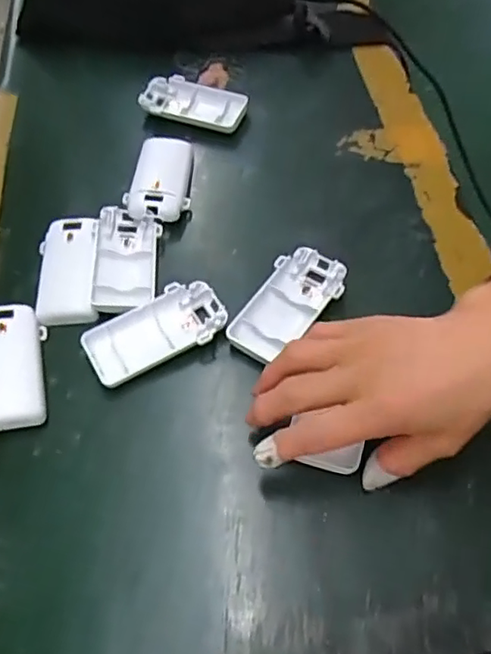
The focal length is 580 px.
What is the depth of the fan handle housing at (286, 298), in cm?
40.2
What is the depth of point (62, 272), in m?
0.41
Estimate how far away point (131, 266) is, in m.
0.42
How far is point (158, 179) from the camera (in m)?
0.46
